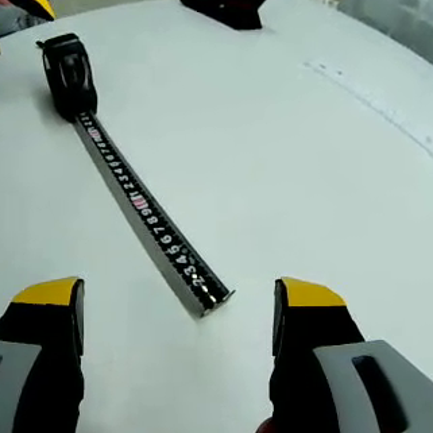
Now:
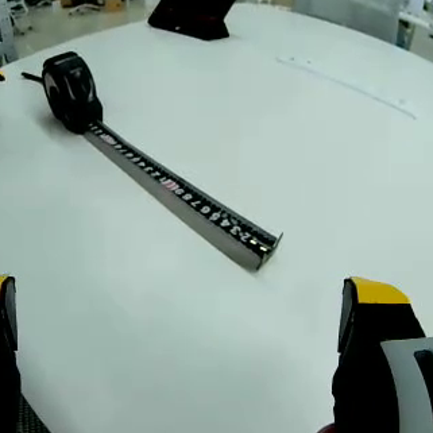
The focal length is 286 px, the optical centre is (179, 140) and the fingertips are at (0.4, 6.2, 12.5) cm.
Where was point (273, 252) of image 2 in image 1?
[221, 304]
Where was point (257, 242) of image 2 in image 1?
[208, 290]
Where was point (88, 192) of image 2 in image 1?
[61, 191]
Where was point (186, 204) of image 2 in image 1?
[149, 229]
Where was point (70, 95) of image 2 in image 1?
[63, 82]
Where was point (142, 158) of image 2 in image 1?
[121, 164]
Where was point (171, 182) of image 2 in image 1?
[142, 199]
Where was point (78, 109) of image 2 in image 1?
[70, 98]
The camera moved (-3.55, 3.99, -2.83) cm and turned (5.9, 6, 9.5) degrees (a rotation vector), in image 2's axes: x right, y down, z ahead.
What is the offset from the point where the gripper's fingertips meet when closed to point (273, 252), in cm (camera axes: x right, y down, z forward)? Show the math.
In image 1: (221, 304)
Lens distortion: too large to triangulate
Depth by eye ≈ 18.6 cm
Right of the camera ≈ 6.7 cm
Down from the camera ≈ 8.1 cm
From the fingertips = (right, down, depth) - fingertips = (6.7, 8.1, 18.6) - (0.4, 6.2, 12.5) = (6.3, 1.9, 6.1) cm
Between the fingers? no
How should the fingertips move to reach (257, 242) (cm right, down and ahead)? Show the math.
In image 1: (208, 290)
Lens distortion: too large to triangulate
Depth by eye ≈ 18.7 cm
Right of the camera ≈ 5.5 cm
Down from the camera ≈ 7.2 cm
From the fingertips = (right, down, depth) - fingertips = (5.5, 7.2, 18.7) - (0.4, 6.2, 12.5) = (5.1, 1.0, 6.2) cm
Between the fingers? no
